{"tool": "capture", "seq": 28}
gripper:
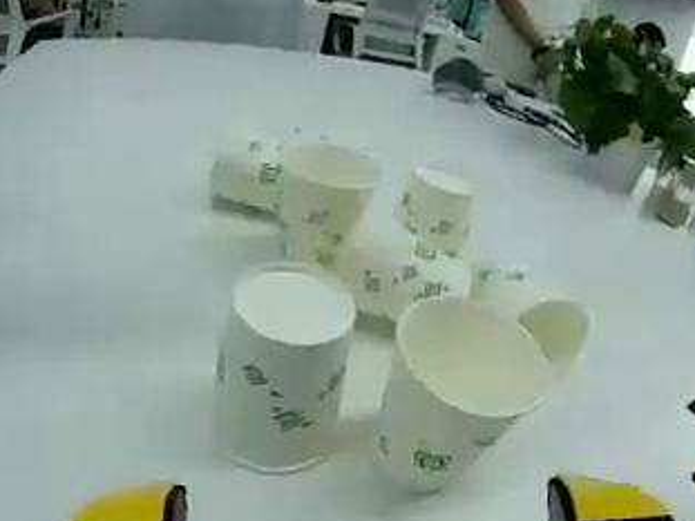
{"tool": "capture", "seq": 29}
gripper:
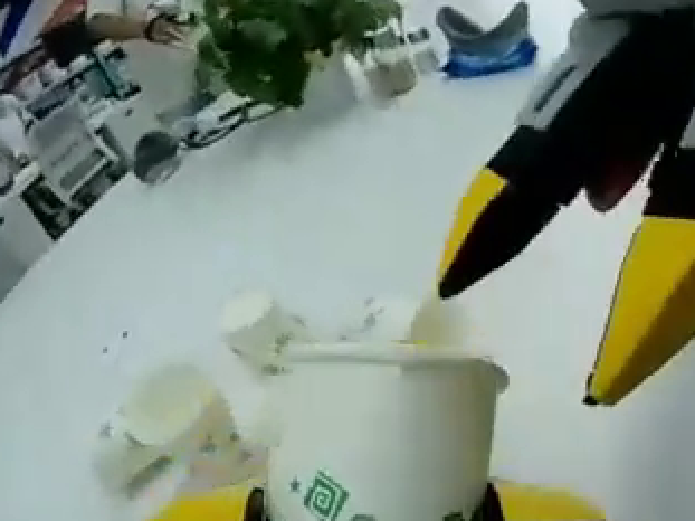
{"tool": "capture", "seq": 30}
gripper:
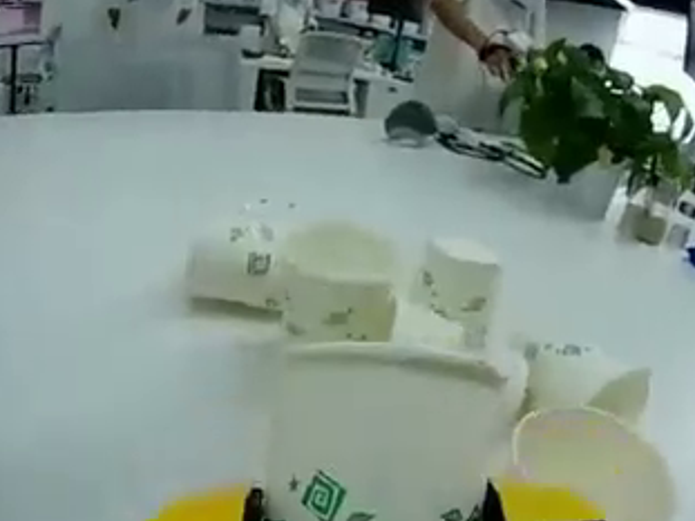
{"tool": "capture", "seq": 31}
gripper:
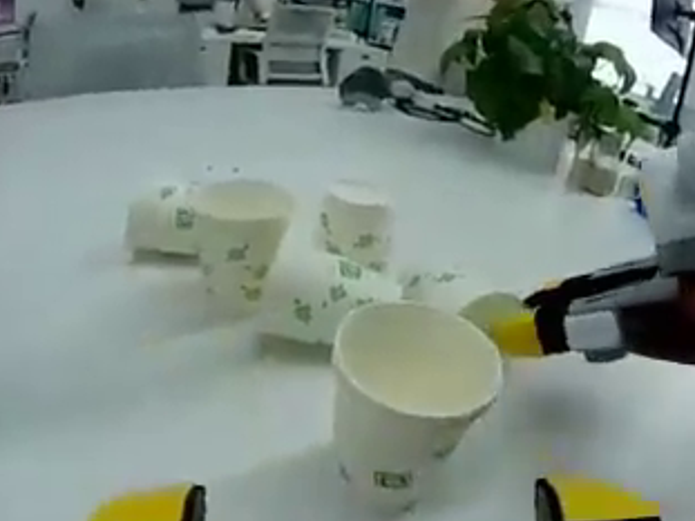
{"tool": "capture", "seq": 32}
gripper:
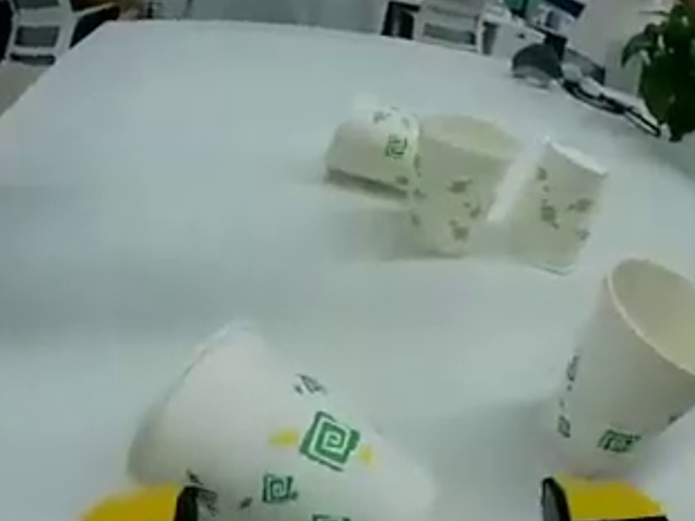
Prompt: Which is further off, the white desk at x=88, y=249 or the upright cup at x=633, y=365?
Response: The white desk

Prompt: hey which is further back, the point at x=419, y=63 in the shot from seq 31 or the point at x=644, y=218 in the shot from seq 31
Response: The point at x=419, y=63 in the shot from seq 31

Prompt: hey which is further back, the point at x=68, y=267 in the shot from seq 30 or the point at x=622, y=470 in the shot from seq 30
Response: The point at x=68, y=267 in the shot from seq 30

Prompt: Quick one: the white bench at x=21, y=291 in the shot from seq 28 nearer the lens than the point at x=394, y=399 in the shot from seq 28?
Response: No

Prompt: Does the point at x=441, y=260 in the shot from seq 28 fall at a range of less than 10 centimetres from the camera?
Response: No

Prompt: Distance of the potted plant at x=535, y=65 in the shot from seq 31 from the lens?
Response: 71.7 centimetres

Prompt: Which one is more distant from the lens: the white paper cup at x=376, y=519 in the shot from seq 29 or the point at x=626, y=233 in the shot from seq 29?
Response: The point at x=626, y=233 in the shot from seq 29

